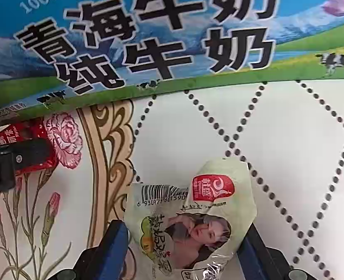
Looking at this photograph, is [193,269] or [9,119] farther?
[9,119]

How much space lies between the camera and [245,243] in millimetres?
92

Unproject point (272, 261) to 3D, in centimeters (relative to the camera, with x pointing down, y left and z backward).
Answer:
(4.2, -3.5, -7.8)

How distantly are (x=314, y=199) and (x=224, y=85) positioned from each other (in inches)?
3.19

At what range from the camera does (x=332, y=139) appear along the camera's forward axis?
0.118 meters

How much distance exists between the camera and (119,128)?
161mm

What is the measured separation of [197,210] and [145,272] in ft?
0.202

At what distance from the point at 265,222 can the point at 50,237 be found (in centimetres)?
14.2

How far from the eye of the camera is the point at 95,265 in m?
0.080

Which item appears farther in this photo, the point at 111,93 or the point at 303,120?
the point at 111,93

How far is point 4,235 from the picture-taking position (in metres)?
0.174

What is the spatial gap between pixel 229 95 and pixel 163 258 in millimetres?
94

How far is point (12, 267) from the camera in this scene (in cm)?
16.2

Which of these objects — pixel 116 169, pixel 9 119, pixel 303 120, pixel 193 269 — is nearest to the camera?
pixel 193 269

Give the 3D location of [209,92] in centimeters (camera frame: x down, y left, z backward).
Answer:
(-2.8, -2.2, -14.9)

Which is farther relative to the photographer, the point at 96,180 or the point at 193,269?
the point at 96,180

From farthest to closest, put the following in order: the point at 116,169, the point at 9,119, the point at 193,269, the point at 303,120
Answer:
the point at 9,119 > the point at 116,169 > the point at 303,120 > the point at 193,269

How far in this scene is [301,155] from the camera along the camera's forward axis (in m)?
0.120

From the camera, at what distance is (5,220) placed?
0.178 m

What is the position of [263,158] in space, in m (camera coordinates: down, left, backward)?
(0.009, -0.047, -0.126)

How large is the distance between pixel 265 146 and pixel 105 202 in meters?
0.098

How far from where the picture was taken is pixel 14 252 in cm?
16.6

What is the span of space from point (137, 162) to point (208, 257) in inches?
2.89
